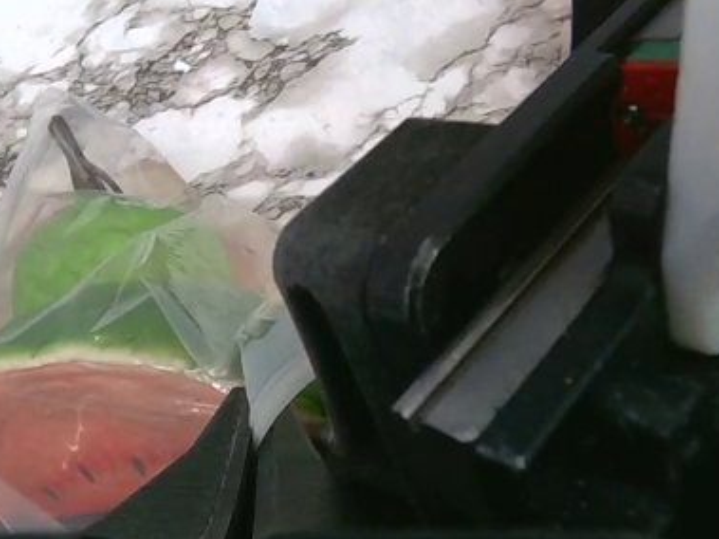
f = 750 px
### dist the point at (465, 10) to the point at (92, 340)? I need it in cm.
31.2 centimeters

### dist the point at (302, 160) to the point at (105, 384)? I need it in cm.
24.0 centimeters

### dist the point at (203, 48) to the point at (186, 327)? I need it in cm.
26.7 centimeters

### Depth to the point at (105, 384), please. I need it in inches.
6.3 inches

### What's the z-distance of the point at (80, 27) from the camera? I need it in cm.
39.1 centimeters

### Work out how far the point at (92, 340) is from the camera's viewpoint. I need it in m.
0.164 meters

